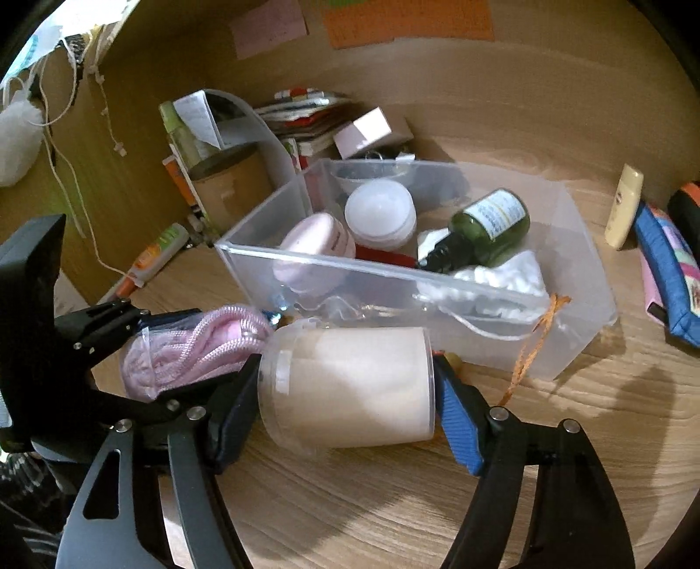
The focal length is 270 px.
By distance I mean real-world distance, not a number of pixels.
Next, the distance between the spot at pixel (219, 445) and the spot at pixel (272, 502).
4.0 inches
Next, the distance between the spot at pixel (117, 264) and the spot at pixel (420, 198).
17.5 inches
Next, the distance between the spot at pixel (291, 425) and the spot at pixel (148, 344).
4.4 inches
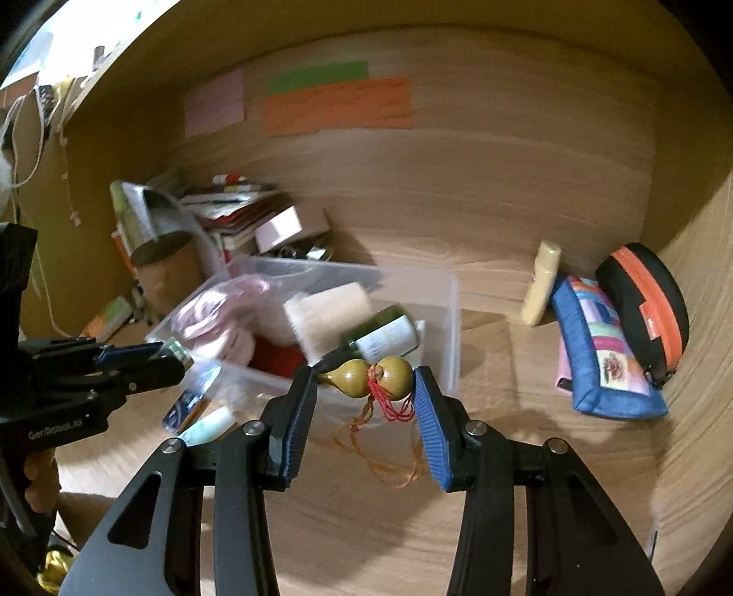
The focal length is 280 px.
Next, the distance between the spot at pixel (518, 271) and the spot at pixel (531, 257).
1.0 inches
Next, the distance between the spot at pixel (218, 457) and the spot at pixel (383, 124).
13.5 inches
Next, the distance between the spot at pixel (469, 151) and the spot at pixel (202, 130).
16.3 inches
